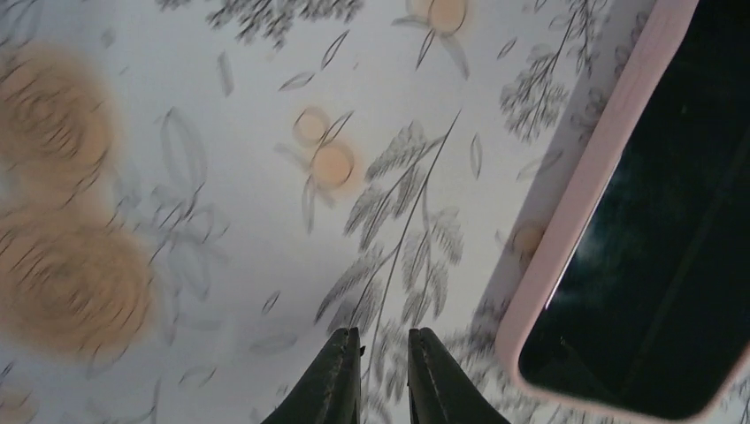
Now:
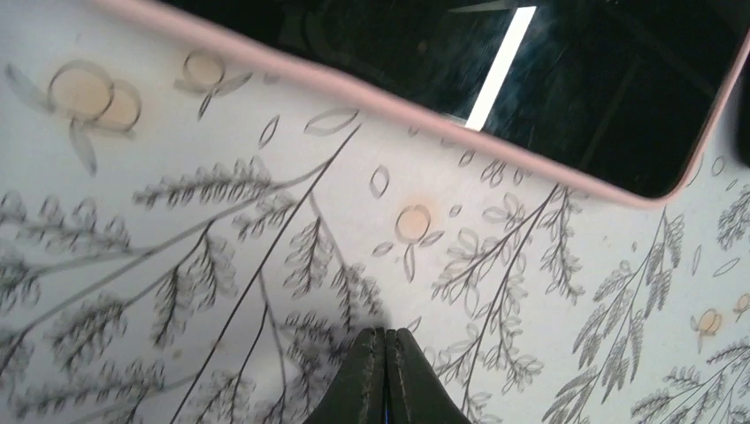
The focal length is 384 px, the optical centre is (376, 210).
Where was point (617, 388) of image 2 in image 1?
out of view
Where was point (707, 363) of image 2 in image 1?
out of view
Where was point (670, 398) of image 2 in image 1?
out of view
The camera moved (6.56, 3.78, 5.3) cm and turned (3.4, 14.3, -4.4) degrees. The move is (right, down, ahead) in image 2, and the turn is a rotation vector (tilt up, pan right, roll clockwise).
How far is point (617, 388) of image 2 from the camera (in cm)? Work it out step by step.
Match in image 1: out of view, so can't triangulate
Depth: about 13.5 cm
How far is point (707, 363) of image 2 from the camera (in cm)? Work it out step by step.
Match in image 1: out of view, so can't triangulate
Depth: about 15.1 cm
